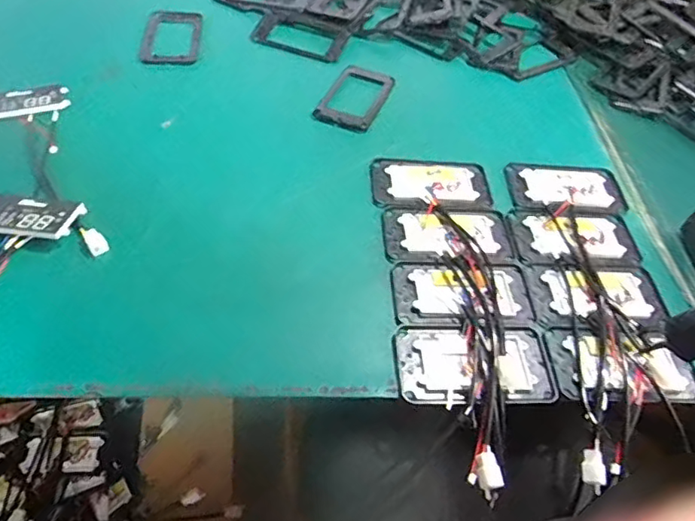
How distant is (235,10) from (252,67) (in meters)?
0.175

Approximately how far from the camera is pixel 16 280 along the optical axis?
59.3 centimetres

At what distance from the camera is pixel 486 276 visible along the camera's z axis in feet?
2.096

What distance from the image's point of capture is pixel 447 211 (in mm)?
709

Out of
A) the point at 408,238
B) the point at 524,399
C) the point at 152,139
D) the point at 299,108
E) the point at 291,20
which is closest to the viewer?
the point at 524,399

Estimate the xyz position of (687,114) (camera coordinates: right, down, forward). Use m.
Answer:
(0.553, -0.237, 0.894)

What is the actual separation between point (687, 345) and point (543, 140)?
1.786 feet

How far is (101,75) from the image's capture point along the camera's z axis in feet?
2.768

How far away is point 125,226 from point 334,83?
414 mm

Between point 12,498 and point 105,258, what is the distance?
535 millimetres

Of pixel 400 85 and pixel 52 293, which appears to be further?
pixel 400 85

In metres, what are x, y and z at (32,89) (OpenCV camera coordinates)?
(-0.453, -0.245, 0.792)

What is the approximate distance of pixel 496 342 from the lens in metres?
0.582

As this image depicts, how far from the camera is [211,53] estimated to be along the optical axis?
2.961 ft

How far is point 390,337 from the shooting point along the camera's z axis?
0.589 meters

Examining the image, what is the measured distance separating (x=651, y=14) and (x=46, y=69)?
1.057 meters

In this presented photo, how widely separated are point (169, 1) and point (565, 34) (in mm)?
718

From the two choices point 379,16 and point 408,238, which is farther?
point 379,16

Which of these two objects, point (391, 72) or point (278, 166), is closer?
point (278, 166)

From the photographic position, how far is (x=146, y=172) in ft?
2.340

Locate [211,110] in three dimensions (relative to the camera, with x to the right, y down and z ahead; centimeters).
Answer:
(-20.1, -22.2, 81.3)

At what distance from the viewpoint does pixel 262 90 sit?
2.823 ft

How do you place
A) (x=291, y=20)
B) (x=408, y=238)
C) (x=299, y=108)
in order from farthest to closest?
1. (x=291, y=20)
2. (x=299, y=108)
3. (x=408, y=238)
